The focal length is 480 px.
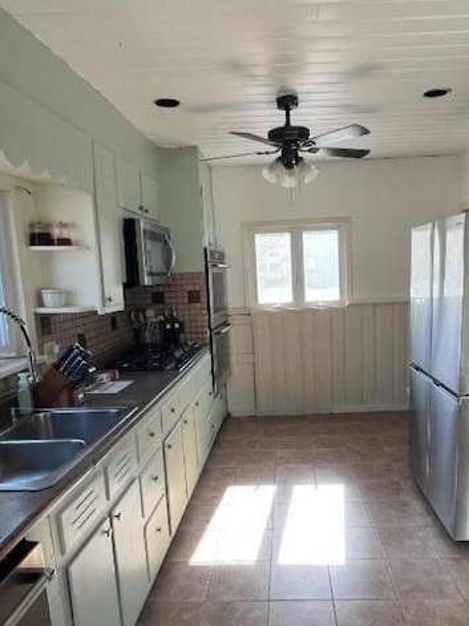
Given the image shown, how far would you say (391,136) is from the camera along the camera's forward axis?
3.89 meters

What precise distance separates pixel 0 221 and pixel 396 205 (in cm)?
361

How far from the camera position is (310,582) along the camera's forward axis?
2180 millimetres

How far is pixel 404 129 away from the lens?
3698mm

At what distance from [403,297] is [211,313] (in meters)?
2.07

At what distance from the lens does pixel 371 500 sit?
2940mm

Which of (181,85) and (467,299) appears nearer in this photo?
(467,299)

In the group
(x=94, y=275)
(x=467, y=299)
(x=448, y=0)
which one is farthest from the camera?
(x=94, y=275)

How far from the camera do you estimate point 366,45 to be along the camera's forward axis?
7.43 feet

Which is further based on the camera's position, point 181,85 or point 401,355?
point 401,355

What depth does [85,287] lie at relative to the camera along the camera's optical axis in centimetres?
270

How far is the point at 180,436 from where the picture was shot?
111 inches

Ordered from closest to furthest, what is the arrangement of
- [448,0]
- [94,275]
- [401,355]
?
[448,0]
[94,275]
[401,355]

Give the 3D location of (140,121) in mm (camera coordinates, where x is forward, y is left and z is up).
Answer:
(3418, 620, 1272)

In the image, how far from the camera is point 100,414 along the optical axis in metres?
2.14

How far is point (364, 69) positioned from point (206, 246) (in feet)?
6.42

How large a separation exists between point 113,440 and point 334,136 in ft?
6.43

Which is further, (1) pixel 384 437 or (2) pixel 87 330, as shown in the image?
(1) pixel 384 437

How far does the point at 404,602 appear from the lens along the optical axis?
1.99 meters

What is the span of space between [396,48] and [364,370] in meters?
3.14

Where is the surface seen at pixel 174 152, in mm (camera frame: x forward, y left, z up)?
(4073, 467, 1286)

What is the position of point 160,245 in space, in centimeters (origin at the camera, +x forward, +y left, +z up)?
(365, 53, 48)

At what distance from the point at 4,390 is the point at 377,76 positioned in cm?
246
